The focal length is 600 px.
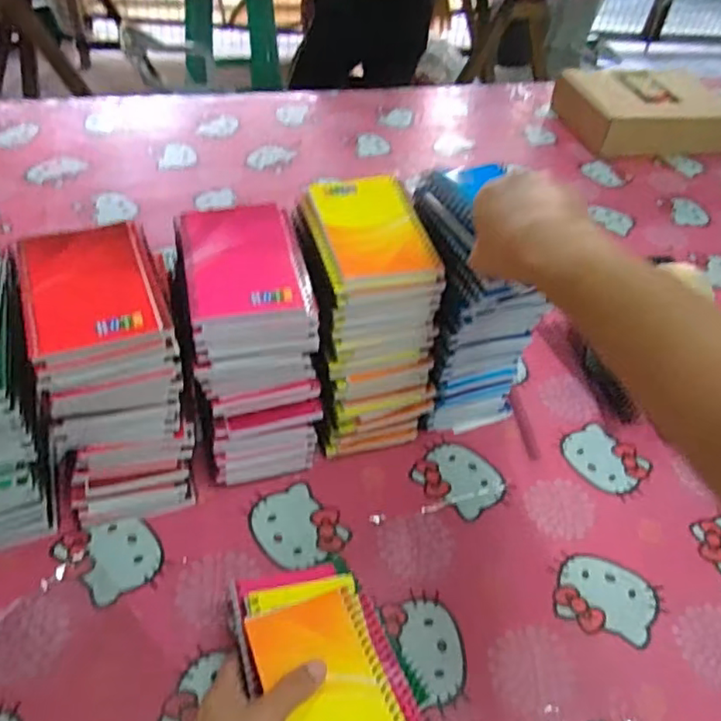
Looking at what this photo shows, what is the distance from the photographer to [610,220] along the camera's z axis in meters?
0.93

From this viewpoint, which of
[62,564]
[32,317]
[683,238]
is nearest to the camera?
[32,317]

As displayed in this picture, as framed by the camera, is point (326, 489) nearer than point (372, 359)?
No

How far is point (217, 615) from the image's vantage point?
48.0 centimetres

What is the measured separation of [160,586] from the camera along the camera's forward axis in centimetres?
49.2

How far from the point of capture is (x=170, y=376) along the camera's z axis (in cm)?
43.3

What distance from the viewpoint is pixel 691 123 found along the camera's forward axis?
1.07 meters

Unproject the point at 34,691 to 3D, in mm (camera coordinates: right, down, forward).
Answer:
(-235, 239, 435)

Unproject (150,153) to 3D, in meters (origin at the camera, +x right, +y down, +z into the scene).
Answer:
(-0.331, -0.326, 0.950)

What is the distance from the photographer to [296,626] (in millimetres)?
422

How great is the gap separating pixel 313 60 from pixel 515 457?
172.0cm

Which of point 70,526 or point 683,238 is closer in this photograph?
point 70,526

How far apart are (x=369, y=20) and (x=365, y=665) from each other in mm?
1910

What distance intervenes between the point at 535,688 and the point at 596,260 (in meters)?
0.33

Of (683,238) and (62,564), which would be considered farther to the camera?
(683,238)

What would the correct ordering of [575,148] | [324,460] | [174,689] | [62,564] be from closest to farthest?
[174,689], [62,564], [324,460], [575,148]

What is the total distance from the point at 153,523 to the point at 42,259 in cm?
23.9

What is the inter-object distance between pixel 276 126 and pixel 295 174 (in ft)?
0.54

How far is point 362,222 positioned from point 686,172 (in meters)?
0.83

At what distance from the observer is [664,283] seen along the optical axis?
31.0 cm

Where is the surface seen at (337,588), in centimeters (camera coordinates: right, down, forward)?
(-1.7, 17.0, 44.9)

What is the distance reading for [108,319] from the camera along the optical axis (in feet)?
1.33

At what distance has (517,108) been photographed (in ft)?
3.89
